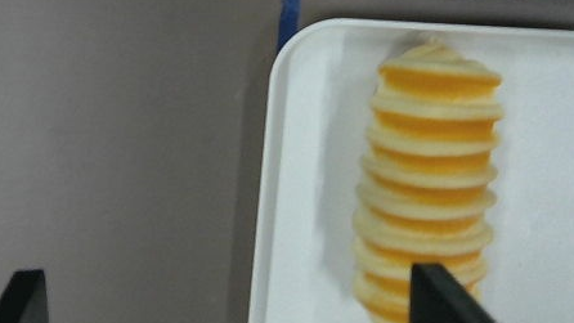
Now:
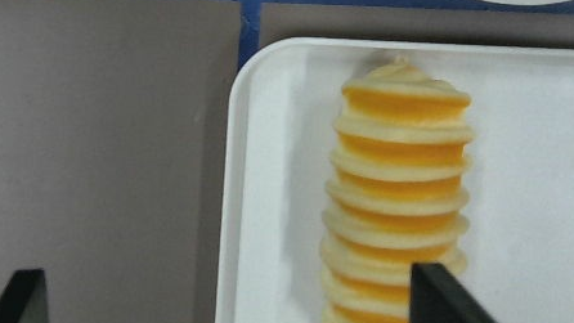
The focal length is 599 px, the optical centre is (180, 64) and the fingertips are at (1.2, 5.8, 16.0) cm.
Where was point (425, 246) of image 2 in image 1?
[454, 218]
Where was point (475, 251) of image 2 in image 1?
[501, 224]
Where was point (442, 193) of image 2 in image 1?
[472, 168]
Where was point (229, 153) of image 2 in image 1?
[268, 130]
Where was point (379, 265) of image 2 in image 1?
[410, 235]
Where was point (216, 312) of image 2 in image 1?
[252, 280]
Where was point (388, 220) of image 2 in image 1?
[419, 193]
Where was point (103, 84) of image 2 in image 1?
[149, 62]
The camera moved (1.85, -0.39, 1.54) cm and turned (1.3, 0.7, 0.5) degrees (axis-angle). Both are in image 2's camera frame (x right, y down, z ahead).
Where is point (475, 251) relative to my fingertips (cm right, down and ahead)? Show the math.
Match in image 1: (501, 224)
Lens distortion: small
With the camera's turn undone = (501, 224) rotated by (-1.3, -0.7, -0.5) degrees = (495, 235)
Parallax in x = 495 - 475 = 20 px
Pixels from centre = 495 - 180 = 315 px
Depth = (focal length × move right - pixels from centre × move ahead) / parallax = (599 × 1.85 - 315 × 1.54) / 20 = (1108.15 - 485.1) / 20 = 623.05 / 20 = 31.2 cm
Right of the camera = (x - centre x) × depth / focal length = (475 - 180) × 31.2 / 599 = 15.4 cm
Down from the camera = (y - centre y) × depth / focal length = (251 - 64) × 31.2 / 599 = 9.7 cm
From the fingertips = (right, down, depth) - fingertips = (15.4, 9.7, 31.2) - (1.2, 5.8, 16.0) = (14.2, 3.9, 15.2) cm
Between the fingers? no
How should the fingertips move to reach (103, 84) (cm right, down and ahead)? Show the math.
Match in image 1: (149, 62)
Lens distortion: small
With the camera's turn undone = (149, 62) rotated by (-1.3, -0.7, -0.5) degrees = (142, 76)
Parallax in x = 142 - 103 = 39 px
Pixels from centre = 142 - 180 = -38 px
Depth = (focal length × move right - pixels from centre × move ahead) / parallax = (599 × 1.85 - (-38) × 1.54) / 39 = (1108.15 - (-58.52)) / 39 = 1166.67 / 39 = 29.9 cm
Right of the camera = (x - centre x) × depth / focal length = (103 - 180) × 29.9 / 599 = -3.8 cm
Down from the camera = (y - centre y) × depth / focal length = (84 - 64) × 29.9 / 599 = 1.0 cm
From the fingertips = (right, down, depth) - fingertips = (-3.8, 1.0, 29.9) - (1.2, 5.8, 16.0) = (-5.0, -4.8, 13.9) cm
Between the fingers? no
